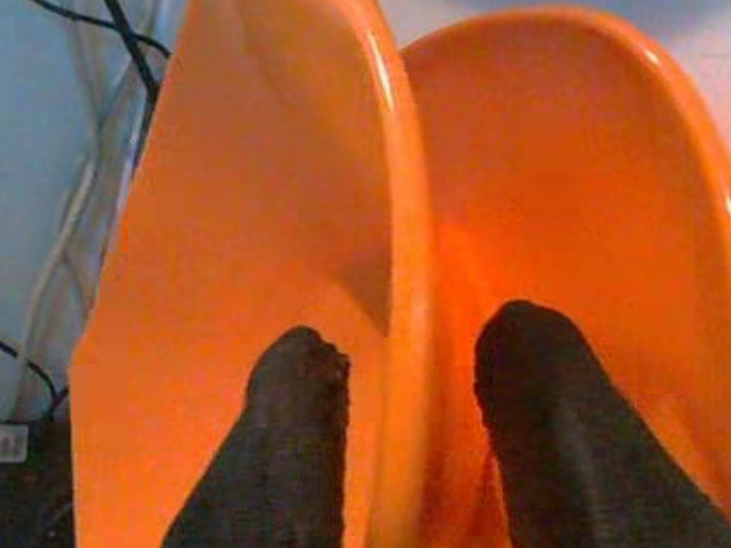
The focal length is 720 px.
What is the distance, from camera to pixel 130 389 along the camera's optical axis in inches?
9.92

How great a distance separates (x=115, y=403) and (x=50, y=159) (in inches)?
11.48

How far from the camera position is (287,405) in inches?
3.04

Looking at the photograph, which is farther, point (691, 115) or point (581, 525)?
point (691, 115)

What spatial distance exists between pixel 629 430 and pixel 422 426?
0.069 feet

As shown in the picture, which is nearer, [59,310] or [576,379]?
[576,379]

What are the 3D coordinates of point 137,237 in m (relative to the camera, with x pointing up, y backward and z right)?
(0.012, -0.243, -0.078)

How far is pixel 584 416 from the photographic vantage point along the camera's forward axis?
7.2cm

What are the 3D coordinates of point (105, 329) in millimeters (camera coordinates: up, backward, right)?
(-21, -261, -96)

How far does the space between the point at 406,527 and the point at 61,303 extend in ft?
1.73

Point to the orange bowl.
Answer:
(319, 205)

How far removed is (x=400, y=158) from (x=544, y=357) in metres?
0.03

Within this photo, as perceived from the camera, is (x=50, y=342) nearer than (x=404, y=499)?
No

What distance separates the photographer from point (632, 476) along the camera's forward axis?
66 mm

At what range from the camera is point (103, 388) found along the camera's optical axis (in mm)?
256

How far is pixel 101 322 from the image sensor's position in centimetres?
26.2

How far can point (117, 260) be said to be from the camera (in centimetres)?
25.1

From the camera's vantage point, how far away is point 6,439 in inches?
19.98
